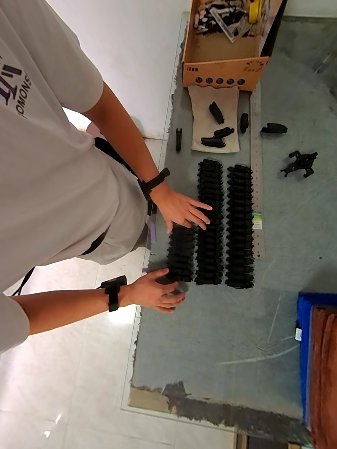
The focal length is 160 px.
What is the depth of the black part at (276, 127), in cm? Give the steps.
Endpoints: (261, 128), (287, 129)
True span ~ 9.2 cm
Span in pixels = sqrt((287 - 261)**2 + (129 - 128)**2) = 26 px
Distance = focal length * true span / span in pixels = 160 * 9.2 / 26 = 56.6 cm
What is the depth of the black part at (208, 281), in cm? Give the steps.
Endpoints: (195, 281), (220, 283)
True span ~ 8.1 cm
Span in pixels = sqrt((220 - 195)**2 + (283 - 281)**2) = 25 px
Distance = focal length * true span / span in pixels = 160 * 8.1 / 25 = 51.8 cm
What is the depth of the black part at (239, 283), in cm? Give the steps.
Endpoints: (224, 283), (253, 281)
True span ~ 8.8 cm
Span in pixels = sqrt((253 - 224)**2 + (283 - 281)**2) = 29 px
Distance = focal length * true span / span in pixels = 160 * 8.8 / 29 = 48.6 cm
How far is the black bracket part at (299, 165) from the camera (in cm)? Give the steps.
Endpoints: (280, 170), (313, 170)
True span ~ 11.1 cm
Span in pixels = 313 - 280 = 33 px
Distance = focal length * true span / span in pixels = 160 * 11.1 / 33 = 53.8 cm
